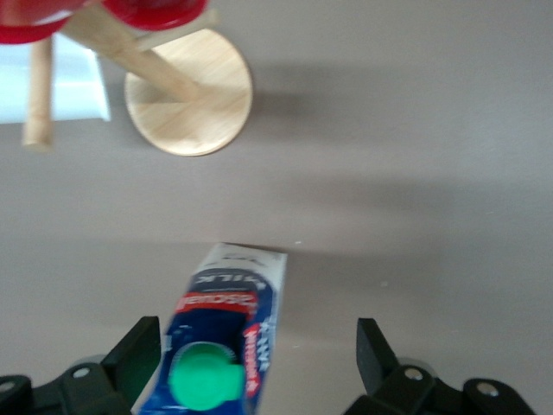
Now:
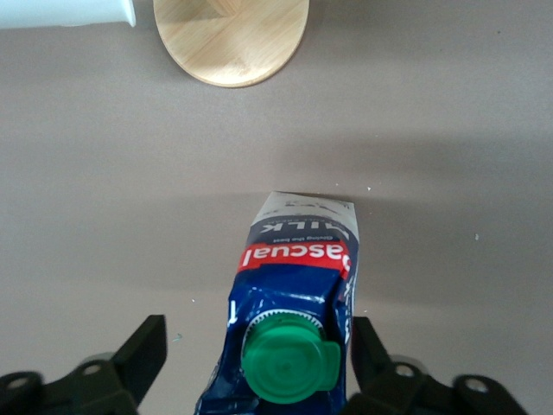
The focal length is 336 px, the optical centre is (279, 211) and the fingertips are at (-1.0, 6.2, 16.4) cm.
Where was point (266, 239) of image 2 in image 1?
[199, 289]
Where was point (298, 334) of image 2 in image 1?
[212, 359]
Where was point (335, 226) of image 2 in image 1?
[254, 278]
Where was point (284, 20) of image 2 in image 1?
[231, 108]
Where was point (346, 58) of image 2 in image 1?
[281, 139]
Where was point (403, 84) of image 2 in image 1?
[324, 161]
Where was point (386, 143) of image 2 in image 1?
[312, 206]
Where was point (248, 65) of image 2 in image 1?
[201, 140]
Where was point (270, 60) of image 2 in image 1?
[219, 137]
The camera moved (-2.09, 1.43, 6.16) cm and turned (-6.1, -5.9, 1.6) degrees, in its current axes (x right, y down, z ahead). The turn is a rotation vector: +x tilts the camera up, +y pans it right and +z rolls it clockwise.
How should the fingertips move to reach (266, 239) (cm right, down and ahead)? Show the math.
Same point in image 1: (199, 289)
Lens distortion: small
With the camera's turn undone = (199, 289) rotated by (6.1, 5.9, -1.6) degrees = (238, 253)
Disparity in x = 238 - 266 = -28 px
Pixels from centre = 238 - 279 = -41 px
Depth = (focal length * move right - pixels from centre * move ahead) / disparity = (336 * (-2.09) - (-41) * 6.16) / (-28) = (-702.24 - (-252.56)) / (-28) = -449.68 / (-28) = 16.1 cm
Right of the camera = (x - centre x) * depth / focal length = (266 - 279) * 16.1 / 336 = -0.6 cm
Down from the camera = (y - centre y) * depth / focal length = (239 - 211) * 16.1 / 336 = 1.3 cm
Offset = (right, down, depth) - fingertips = (-0.6, 1.3, 16.1) - (-1.0, 6.2, 16.4) = (0.4, -4.9, -0.3) cm
If I closed now, would that point be between the fingertips? no
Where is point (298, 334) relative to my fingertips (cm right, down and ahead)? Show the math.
Same point in image 1: (212, 359)
Lens distortion: small
With the camera's turn undone = (212, 359) rotated by (6.1, 5.9, -1.6) degrees = (253, 318)
Disparity in x = 253 - 298 = -45 px
Pixels from centre = 253 - 279 = -26 px
Depth = (focal length * move right - pixels from centre * move ahead) / disparity = (336 * (-2.09) - (-26) * 6.16) / (-45) = (-702.24 - (-160.16)) / (-45) = -542.08 / (-45) = 12.0 cm
Right of the camera = (x - centre x) * depth / focal length = (298 - 279) * 12.0 / 336 = 0.7 cm
Down from the camera = (y - centre y) * depth / focal length = (334 - 211) * 12.0 / 336 = 4.4 cm
Offset = (right, down, depth) - fingertips = (0.7, 4.4, 12.0) - (-1.0, 6.2, 16.4) = (1.7, -1.8, -4.4) cm
If I closed now, would that point be between the fingertips? no
